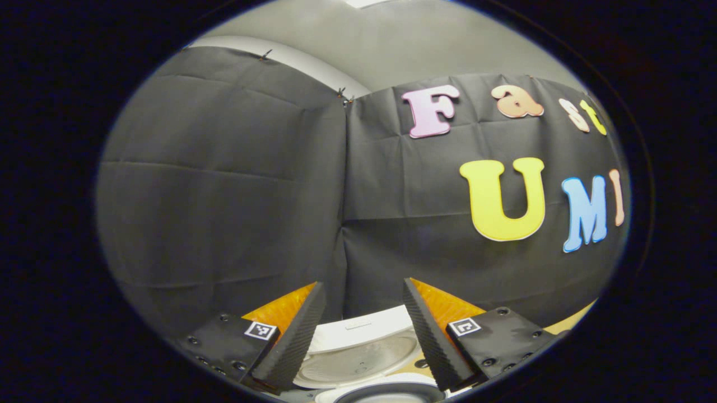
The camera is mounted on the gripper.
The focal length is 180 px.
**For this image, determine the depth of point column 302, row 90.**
~0.730 meters.

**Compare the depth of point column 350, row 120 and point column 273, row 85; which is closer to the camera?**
Point column 273, row 85.

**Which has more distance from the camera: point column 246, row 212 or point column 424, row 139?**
Point column 424, row 139.

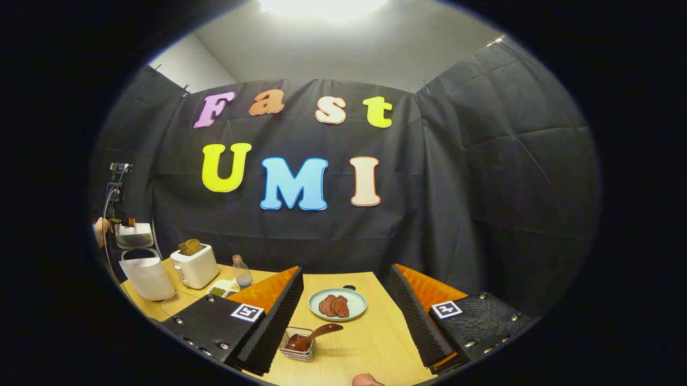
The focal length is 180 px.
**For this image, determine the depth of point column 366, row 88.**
~1.039 meters.

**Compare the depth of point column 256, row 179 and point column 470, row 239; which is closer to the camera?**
Point column 470, row 239.

